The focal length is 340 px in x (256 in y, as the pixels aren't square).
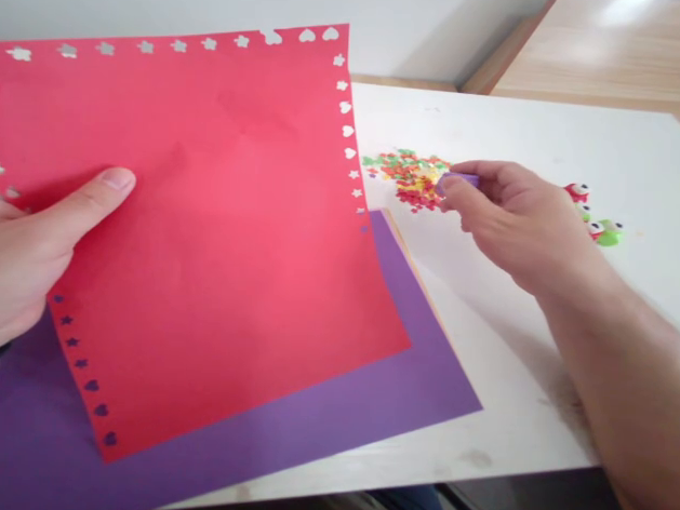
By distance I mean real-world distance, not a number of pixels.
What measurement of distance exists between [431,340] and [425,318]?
0.020m

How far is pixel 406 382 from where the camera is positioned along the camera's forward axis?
0.268 m

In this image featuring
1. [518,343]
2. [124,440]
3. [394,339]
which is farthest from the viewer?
[518,343]

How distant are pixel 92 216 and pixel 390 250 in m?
0.232

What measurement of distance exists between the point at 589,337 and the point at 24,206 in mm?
344

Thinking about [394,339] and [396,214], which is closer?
[394,339]

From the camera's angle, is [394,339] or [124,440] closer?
[124,440]

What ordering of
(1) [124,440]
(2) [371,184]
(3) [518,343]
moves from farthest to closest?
1. (2) [371,184]
2. (3) [518,343]
3. (1) [124,440]

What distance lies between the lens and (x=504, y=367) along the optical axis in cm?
29.7

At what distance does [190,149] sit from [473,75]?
967mm

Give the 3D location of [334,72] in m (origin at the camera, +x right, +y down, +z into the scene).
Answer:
(-0.003, -0.148, 0.186)

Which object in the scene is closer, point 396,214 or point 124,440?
point 124,440

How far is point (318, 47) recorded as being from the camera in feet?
0.569

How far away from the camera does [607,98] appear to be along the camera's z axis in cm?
93.3

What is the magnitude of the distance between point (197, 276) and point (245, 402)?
0.112m

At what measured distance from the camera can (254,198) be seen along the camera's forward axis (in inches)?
8.31

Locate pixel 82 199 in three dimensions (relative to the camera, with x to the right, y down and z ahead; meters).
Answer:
(-0.129, -0.036, 0.150)

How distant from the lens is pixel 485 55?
81.8 centimetres

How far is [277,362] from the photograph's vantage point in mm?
238

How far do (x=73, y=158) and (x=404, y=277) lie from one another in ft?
0.859

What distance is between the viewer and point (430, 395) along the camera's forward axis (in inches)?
10.73

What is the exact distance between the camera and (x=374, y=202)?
0.332 metres

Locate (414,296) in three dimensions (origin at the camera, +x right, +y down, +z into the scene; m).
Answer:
(0.060, 0.042, 0.301)
